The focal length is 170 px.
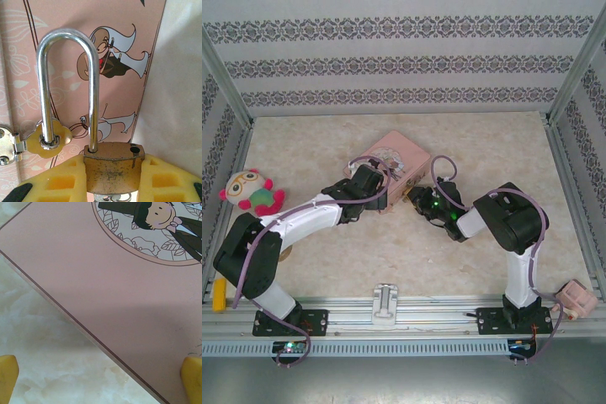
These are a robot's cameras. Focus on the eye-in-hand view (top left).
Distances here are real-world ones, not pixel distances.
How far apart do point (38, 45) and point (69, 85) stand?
25mm

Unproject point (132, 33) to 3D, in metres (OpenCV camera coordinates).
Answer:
(0.016, -0.034, 0.083)

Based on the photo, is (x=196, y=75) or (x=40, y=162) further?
(x=40, y=162)

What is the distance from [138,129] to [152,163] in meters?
0.030

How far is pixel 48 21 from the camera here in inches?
2.68

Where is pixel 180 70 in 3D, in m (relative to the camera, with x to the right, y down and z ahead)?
(0.036, -0.014, 0.074)

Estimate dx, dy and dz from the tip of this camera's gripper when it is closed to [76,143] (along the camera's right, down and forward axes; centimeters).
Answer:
(-1.9, -1.0, 1.1)

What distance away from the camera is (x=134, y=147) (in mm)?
87

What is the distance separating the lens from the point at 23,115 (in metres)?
0.086

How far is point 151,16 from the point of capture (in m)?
0.082

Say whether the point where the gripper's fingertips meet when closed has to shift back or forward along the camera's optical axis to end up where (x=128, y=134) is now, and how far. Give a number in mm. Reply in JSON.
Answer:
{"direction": "forward", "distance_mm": 23}

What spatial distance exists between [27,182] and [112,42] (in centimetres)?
7.1

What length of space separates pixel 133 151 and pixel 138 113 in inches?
1.18

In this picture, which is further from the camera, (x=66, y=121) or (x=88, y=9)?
(x=66, y=121)

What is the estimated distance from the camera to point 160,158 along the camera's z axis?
0.296 feet

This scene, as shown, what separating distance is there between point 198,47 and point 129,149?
0.185 feet

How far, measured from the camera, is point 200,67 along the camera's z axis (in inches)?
2.56

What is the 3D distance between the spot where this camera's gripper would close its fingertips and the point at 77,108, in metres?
0.036

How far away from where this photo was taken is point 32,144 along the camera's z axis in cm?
9.0

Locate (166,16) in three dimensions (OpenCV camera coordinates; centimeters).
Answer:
(3.2, -4.1, 8.0)

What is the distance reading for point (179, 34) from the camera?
7.3cm

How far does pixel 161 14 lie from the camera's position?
0.272 ft

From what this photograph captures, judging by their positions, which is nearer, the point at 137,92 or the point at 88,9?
the point at 88,9

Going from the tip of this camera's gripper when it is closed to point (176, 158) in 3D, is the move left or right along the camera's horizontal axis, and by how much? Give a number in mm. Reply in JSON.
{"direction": "right", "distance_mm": 33}

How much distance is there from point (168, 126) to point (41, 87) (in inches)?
2.53
